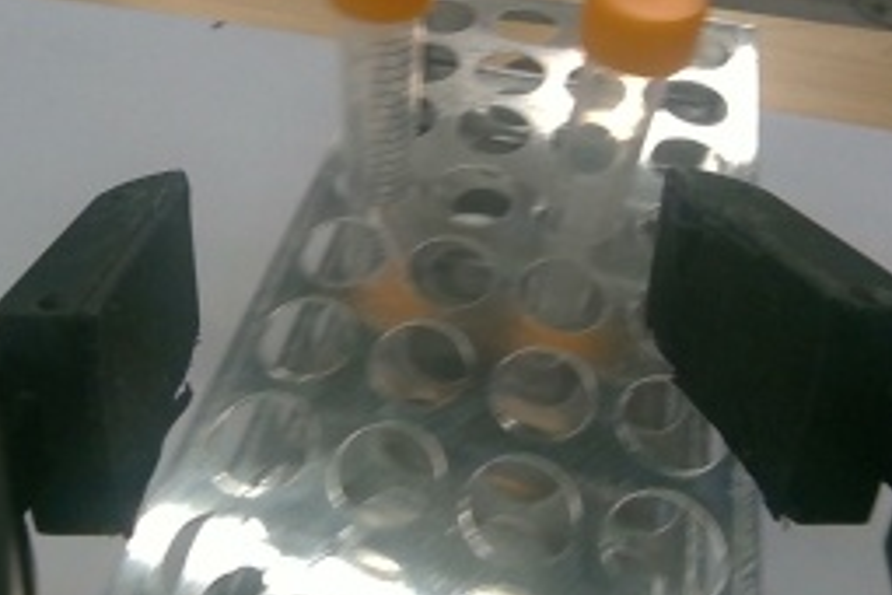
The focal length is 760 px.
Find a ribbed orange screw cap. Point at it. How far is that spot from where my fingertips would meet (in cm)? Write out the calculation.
Where the fingertips would meet: pixel (430, 275), depth ≈ 11.2 cm
Ribbed orange screw cap: pixel (645, 5), depth ≈ 12.7 cm
Ahead = object depth - fingertip depth = 12.7 - 11.2 = 1.5 cm
Right of the fingertips ≈ 3.7 cm
Down from the fingertips ≈ -4.4 cm
Distance = √(ahead² + right² + down²) = √(1.5² + 3.7² + (-4.4)²) = 5.9 cm
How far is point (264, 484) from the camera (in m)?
0.134
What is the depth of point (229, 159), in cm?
29.4
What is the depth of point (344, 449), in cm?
13.7
